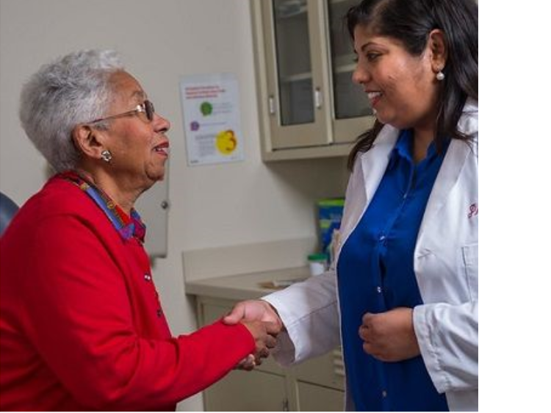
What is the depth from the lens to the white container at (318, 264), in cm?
353.4
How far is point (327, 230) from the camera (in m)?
3.607
